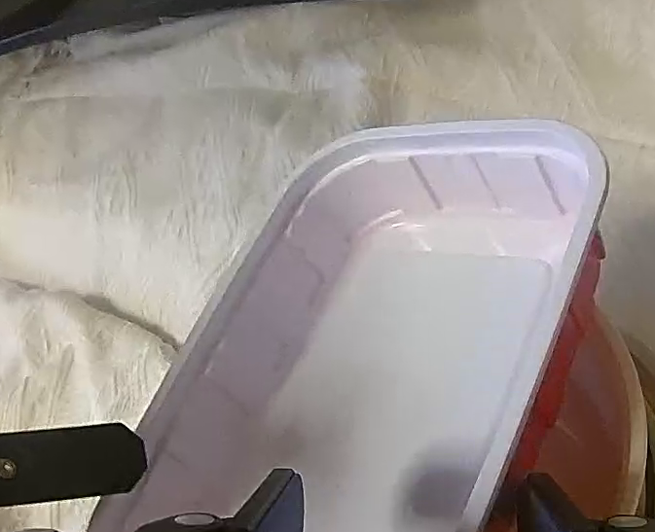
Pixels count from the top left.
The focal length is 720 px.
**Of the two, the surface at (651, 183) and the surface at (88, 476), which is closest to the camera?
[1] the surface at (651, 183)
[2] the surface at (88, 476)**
2

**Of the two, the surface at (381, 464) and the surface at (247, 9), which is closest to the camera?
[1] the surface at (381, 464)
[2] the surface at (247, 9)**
1

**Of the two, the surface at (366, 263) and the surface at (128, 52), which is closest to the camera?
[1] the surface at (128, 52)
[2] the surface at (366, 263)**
2

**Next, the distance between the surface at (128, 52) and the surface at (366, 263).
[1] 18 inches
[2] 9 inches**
1

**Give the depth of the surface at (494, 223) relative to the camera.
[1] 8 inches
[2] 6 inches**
1

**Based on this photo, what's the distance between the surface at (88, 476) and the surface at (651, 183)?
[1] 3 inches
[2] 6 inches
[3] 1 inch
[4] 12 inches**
4

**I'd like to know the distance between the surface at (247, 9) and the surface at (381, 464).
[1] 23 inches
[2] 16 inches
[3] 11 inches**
2

